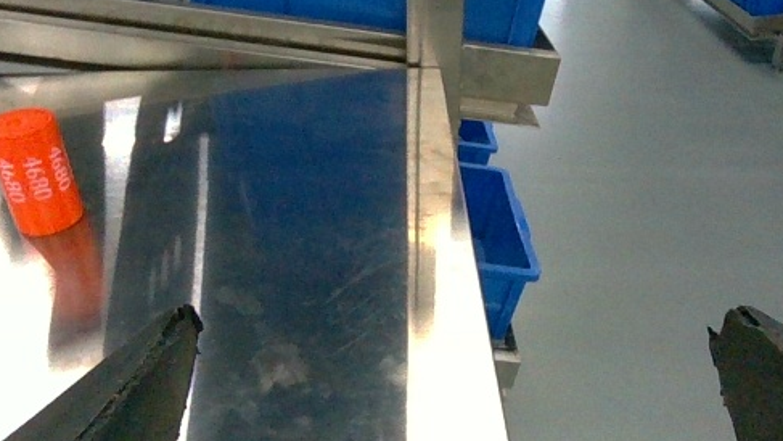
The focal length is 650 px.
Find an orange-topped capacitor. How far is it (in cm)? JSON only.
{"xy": [23, 140], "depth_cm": 43.1}
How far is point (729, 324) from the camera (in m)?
0.097
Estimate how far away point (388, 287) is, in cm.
41.9
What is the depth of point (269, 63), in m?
0.771
